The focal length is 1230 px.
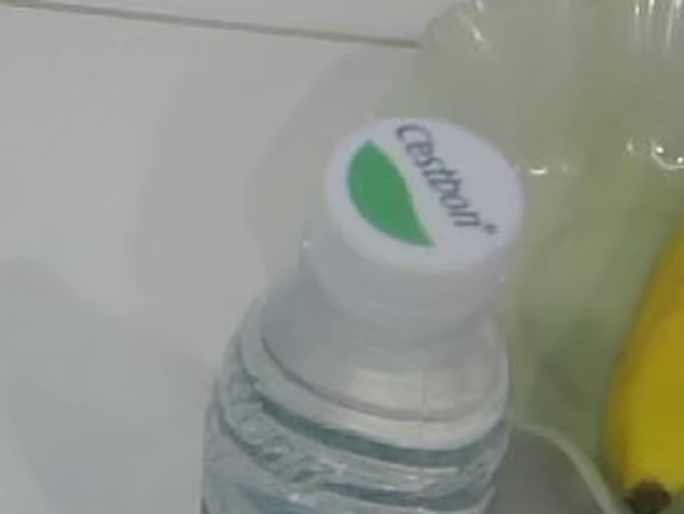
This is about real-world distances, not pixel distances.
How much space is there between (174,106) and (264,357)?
234mm

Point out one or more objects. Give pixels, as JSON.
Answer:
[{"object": "upright water bottle", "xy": [364, 430]}]

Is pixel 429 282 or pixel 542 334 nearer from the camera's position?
pixel 429 282

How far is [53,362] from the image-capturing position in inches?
14.58

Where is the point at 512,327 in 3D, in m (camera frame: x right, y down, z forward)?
(0.054, 0.022, 0.402)

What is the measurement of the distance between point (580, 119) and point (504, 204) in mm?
257

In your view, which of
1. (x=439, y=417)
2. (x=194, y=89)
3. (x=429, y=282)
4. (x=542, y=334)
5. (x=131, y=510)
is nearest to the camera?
(x=429, y=282)

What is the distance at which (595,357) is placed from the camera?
398 mm

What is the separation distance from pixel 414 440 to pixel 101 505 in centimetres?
15.1

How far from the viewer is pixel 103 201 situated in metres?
0.413

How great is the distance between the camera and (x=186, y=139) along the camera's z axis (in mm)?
436

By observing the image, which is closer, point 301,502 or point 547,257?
point 301,502

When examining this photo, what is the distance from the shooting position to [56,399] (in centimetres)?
36.3

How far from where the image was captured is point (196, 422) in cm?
36.5

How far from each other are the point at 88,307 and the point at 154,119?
8.6 centimetres

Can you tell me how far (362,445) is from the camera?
0.223 meters

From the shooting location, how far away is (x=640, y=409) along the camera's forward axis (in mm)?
345

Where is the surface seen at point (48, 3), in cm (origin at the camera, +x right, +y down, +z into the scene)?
(-11.3, -9.8, 47.2)
